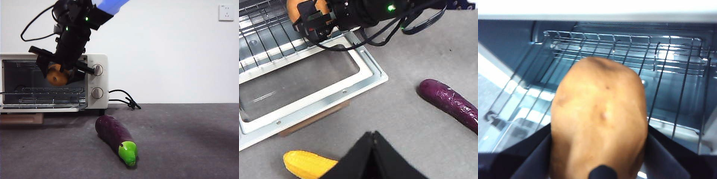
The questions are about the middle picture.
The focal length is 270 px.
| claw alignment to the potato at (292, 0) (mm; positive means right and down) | (-136, -42) |
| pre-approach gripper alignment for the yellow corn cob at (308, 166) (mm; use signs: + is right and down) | (-98, 192) |
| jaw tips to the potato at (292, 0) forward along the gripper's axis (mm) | 383 |
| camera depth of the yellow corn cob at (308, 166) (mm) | 419 |
